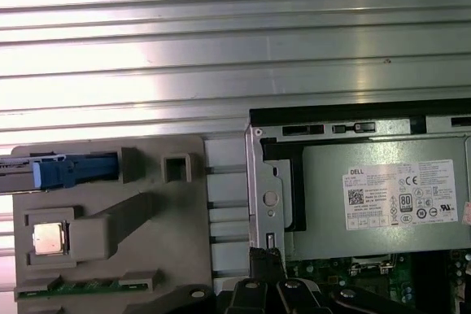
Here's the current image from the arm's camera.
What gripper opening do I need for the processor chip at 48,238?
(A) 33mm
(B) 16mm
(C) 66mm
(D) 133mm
A
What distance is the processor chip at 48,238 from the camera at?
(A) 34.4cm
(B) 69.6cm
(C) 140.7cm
A
